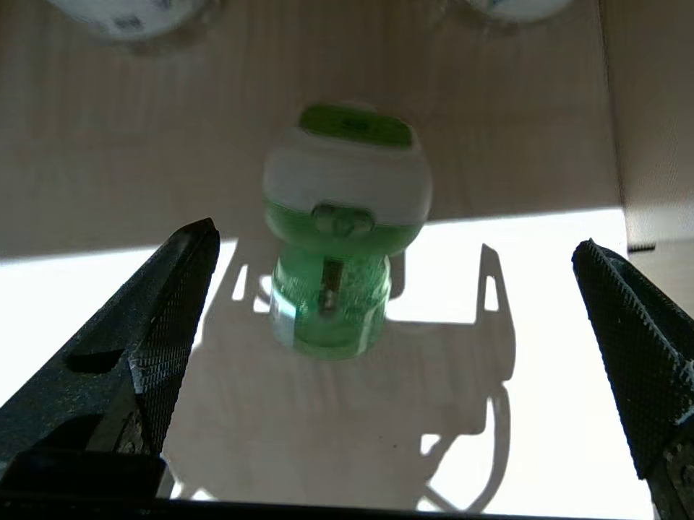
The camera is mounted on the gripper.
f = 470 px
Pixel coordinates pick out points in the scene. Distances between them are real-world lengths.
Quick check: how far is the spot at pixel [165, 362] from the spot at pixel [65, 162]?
The distance is about 17.0 cm.
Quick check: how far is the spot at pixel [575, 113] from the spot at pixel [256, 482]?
The distance is about 23.3 cm.
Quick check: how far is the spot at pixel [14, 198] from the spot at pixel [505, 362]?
The distance is about 24.1 cm.
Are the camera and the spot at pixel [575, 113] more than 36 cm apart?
no
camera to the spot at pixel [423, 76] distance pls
Looks like 21.8 cm.
